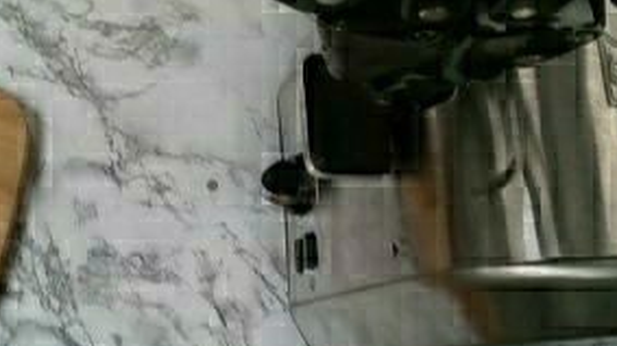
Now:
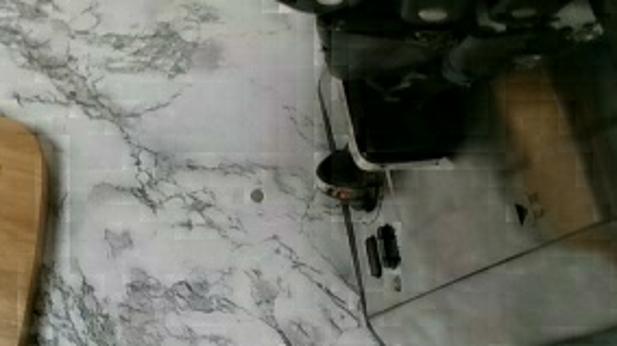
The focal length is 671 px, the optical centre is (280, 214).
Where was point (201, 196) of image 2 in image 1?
[163, 180]
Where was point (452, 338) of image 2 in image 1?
[347, 335]
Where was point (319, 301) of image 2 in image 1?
[253, 284]
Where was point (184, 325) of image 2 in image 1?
[134, 291]
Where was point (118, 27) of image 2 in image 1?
[108, 15]
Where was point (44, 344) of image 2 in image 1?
[11, 294]
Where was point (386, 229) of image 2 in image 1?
[310, 236]
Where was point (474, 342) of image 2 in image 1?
[363, 342]
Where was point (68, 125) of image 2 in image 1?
[52, 100]
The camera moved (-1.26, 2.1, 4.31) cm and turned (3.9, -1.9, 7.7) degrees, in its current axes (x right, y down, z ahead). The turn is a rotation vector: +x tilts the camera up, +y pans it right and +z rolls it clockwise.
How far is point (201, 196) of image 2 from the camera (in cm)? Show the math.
Match in image 1: (163, 180)
Lens distortion: small
Corrected for the turn = (163, 180) rotated by (-3.9, 1.9, -7.7) degrees = (185, 240)
Parallax in y = 240 - 196 = 44 px
Pixels from centre = 240 - 214 = 26 px
Depth = (focal length · move down - pixels from centre · move ahead) / parallax = (671 · 2.1 - 26 · 4.31) / 44 = (1409.1 - 112.06) / 44 = 1297.04 / 44 = 29.5 cm
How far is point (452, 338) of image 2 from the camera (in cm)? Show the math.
Match in image 1: (347, 335)
Lens distortion: small
Corrected for the turn = (347, 335) rotated by (-3.9, 1.9, -7.7) degrees = (390, 371)
Parallax in x = 390 - 452 = -62 px
Pixels from centre = 390 - 280 = 110 px
Depth = (focal length · move right - pixels from centre · move ahead) / parallax = (671 · (-1.26) - 110 · 4.31) / (-62) = (-845.46 - 474.1) / (-62) = -1319.56 / (-62) = 21.3 cm
